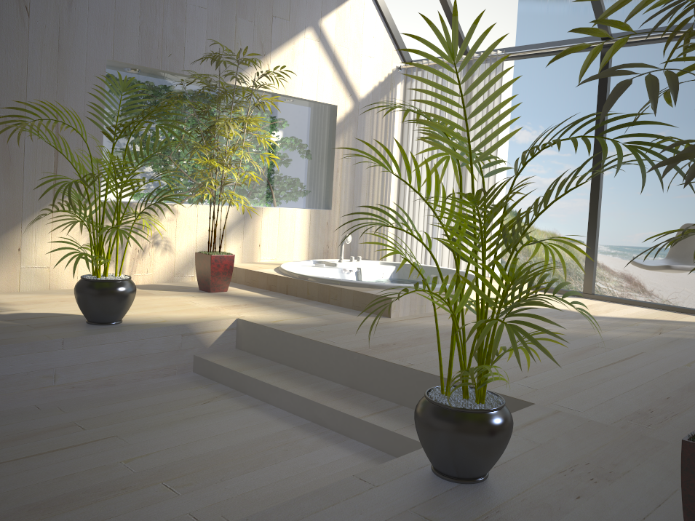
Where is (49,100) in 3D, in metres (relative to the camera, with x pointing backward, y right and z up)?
(-4.09, -1.91, 1.03)

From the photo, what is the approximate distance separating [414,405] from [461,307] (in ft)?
4.07

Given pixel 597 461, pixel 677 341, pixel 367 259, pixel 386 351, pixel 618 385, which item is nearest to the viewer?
pixel 597 461

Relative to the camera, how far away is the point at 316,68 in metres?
5.67

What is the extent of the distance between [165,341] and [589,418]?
6.84 ft

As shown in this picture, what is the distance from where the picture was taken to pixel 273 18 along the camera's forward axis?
5274 millimetres

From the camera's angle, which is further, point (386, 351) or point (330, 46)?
point (330, 46)

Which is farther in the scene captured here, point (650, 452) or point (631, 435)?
point (631, 435)

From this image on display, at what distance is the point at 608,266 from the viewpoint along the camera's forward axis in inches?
576

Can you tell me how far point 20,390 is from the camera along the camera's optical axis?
2860 mm

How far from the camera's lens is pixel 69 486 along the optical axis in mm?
2122

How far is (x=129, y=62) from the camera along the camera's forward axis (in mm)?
4437

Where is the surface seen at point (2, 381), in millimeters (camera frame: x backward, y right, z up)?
(-2802, -1477, -517)

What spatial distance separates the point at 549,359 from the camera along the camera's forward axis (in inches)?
122

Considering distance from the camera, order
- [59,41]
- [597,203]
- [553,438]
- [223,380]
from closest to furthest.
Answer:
1. [553,438]
2. [223,380]
3. [59,41]
4. [597,203]

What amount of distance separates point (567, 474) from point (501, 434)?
0.30 metres

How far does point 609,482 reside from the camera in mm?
1741

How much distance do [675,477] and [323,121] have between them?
4613 millimetres

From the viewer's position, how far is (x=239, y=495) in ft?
6.98

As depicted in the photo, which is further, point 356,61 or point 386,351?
point 356,61

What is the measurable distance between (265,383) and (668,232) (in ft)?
6.81

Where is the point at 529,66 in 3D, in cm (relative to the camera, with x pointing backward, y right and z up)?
(-1455, 418, 445)

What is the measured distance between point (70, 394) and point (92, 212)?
0.94 metres
